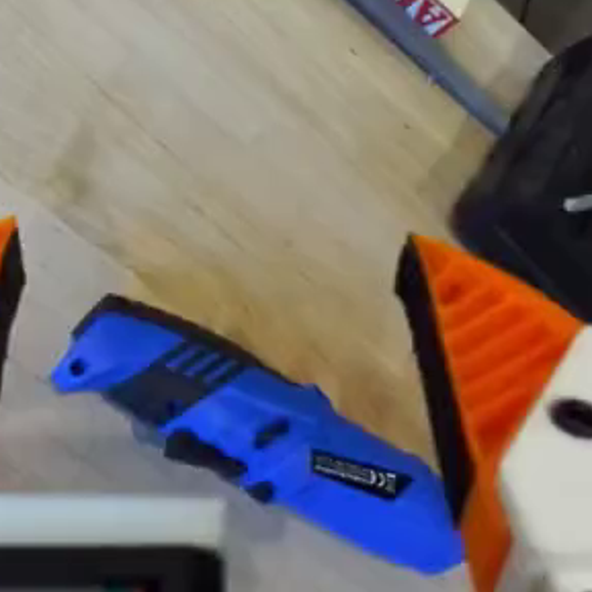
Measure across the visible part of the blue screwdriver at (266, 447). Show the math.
Physical span ≈ 5.0 cm
Edge pixels: (243, 492), (300, 383)
Apparent span = √((300 − 243)² + (492 − 383)²) = 123 px
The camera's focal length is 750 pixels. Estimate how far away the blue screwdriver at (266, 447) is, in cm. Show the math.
Depth = focal length × physical span ÷ apparent span = 750 × 5.0 ÷ 123 = 30.5 cm
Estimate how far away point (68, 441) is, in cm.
31.0
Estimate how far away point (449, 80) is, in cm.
46.2
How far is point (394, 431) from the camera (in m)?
0.379
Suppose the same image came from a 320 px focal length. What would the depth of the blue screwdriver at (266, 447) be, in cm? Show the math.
Depth = focal length × physical span ÷ apparent span = 320 × 5.0 ÷ 123 = 13.0 cm
